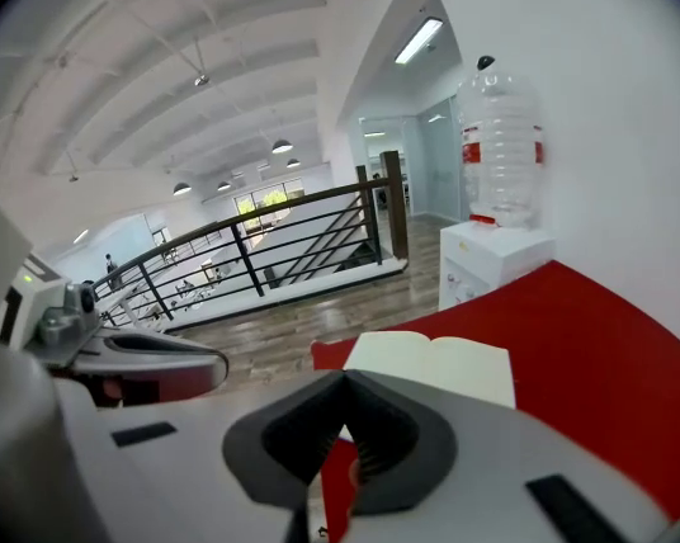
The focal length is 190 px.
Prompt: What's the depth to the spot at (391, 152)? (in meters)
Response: 1.70 meters

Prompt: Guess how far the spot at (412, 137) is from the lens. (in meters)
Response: 3.86 meters

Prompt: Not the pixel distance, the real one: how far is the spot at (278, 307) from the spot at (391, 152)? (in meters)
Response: 2.00 meters

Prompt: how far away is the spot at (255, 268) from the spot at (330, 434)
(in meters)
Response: 2.29 meters

